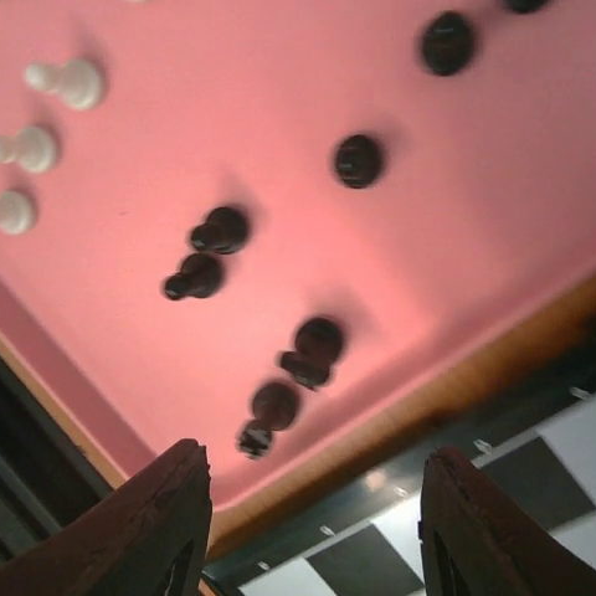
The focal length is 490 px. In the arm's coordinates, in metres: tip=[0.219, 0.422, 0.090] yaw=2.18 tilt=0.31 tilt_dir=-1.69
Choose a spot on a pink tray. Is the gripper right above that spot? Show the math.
Pink tray: at (541, 160)
Where the gripper would land: (370, 348)
Error right in the image ≈ 0.047 m
Error up in the image ≈ 0.060 m
Image right, in the arm's axes = (cos(yaw), sin(yaw)) = (cos(2.18), sin(2.18)) = (-0.572, 0.820)
Image up, in the arm's axes = (-sin(yaw), cos(yaw)) = (-0.820, -0.572)
Move = error right * image right + error up * image up = 0.047 * (-0.572, 0.820) + 0.060 * (-0.820, -0.572) = (-0.076, 0.004) m
New position = tip + move = (0.219, 0.422) + (-0.076, 0.004) = (0.143, 0.426) m
Length of the move = sqrt((-0.076)^2 + 0.004^2) = 0.076 m
Lined up (within 0.02 m)? 0.076 >= 0.02, so no
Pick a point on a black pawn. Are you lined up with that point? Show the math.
Black pawn: at (199, 278)
Where the gripper would land: (370, 348)
Error right in the image ≈ -0.055 m
Error up in the image ≈ 0.023 m
Image right, in the arm's axes = (cos(yaw), sin(yaw)) = (cos(2.18), sin(2.18)) = (-0.572, 0.820)
Image up, in the arm's axes = (-sin(yaw), cos(yaw)) = (-0.820, -0.572)
Move = error right * image right + error up * image up = -0.055 * (-0.572, 0.820) + 0.023 * (-0.820, -0.572) = (0.013, -0.058) m
New position = tip + move = (0.219, 0.422) + (0.013, -0.058) = (0.232, 0.364) m
Length of the move = sqrt(0.013^2 + (-0.058)^2) = 0.059 m
Lined up (within 0.02 m)? 0.059 >= 0.02, so no
